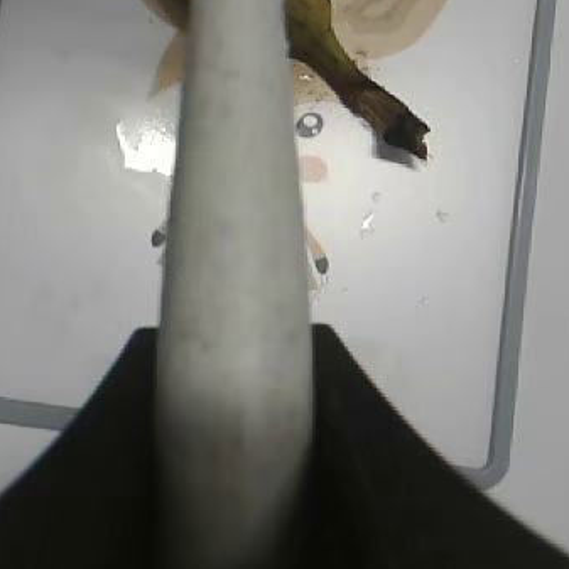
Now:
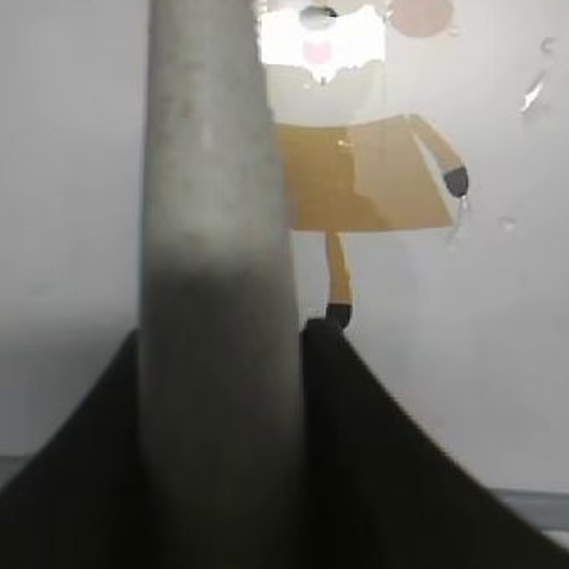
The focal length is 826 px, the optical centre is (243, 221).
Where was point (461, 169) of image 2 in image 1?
[324, 258]
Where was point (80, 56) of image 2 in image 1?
[116, 170]
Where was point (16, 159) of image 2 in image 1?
[70, 224]
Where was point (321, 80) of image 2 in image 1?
hidden
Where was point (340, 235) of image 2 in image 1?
hidden
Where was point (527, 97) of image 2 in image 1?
[364, 222]
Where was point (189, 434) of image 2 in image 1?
moved
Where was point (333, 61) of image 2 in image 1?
hidden
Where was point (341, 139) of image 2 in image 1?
hidden
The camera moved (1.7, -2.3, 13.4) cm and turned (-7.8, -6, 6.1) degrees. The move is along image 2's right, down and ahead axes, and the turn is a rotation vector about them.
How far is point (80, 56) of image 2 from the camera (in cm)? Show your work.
Match in image 1: (116, 170)
Lens distortion: small
Corrected for the turn = (116, 170) rotated by (7.8, 6, -6.1) degrees = (191, 66)
Shift in x = 191 - 80 = 111 px
Pixels from centre = 191 - 243 = -52 px
Depth = (focal length * move right - pixels from centre * move ahead) / shift = (826 * 1.7 - (-52) * 13.4) / 111 = (1404.2 - (-696.8)) / 111 = 2101 / 111 = 18.9 cm
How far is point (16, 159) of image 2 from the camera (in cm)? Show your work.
Match in image 1: (70, 224)
Lens distortion: small
Corrected for the turn = (70, 224) rotated by (7.8, 6, -6.1) degrees = (153, 126)
Shift in x = 153 - 16 = 137 px
Pixels from centre = 153 - 243 = -90 px
Depth = (focal length * move right - pixels from centre * move ahead) / shift = (826 * 1.7 - (-90) * 13.4) / 137 = (1404.2 - (-1206)) / 137 = 2610.2 / 137 = 19.1 cm
